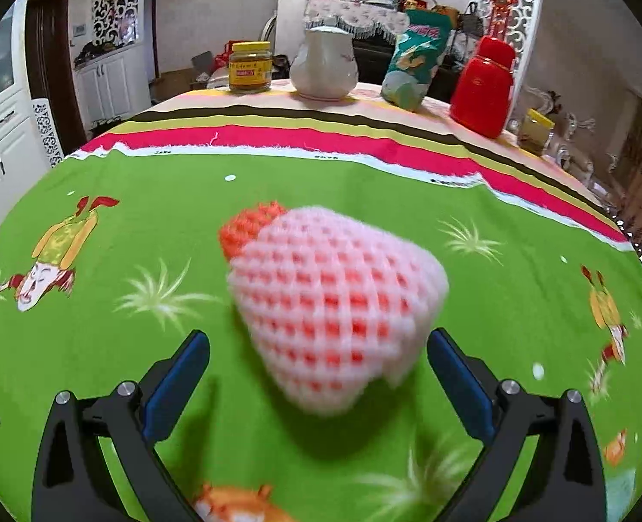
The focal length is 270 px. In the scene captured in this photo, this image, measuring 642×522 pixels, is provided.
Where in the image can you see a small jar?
[535, 132]

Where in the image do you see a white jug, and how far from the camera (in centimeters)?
(324, 70), 35.8 centimeters

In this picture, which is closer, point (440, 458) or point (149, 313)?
point (440, 458)

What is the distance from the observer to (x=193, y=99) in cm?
39.9

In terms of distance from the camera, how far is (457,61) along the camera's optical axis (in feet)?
5.16

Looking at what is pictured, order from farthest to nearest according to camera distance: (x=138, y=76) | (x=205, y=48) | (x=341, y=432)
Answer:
(x=205, y=48) > (x=138, y=76) > (x=341, y=432)

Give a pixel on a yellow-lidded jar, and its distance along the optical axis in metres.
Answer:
[250,68], 0.395 metres

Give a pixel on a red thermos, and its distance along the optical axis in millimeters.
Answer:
(486,87), 383 millimeters

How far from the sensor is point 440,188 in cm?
26.0

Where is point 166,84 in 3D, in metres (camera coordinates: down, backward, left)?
(-2.427, -2.590, 2.123)

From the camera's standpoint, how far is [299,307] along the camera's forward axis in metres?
0.09

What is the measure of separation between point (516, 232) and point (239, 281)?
0.907ft

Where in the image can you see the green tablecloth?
(148,216)

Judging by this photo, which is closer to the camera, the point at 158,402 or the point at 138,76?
the point at 158,402

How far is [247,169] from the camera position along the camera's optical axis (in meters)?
0.24

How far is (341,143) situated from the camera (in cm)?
29.9

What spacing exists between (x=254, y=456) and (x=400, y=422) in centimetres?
7.5

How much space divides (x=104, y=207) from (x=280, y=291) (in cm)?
22.3

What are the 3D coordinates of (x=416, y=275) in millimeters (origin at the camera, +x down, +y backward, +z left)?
(5, -90, -34)

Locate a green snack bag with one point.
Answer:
(415, 70)

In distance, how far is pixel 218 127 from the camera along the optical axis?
12.07 inches

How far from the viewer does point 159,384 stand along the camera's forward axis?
69mm

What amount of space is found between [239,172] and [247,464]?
0.23 m
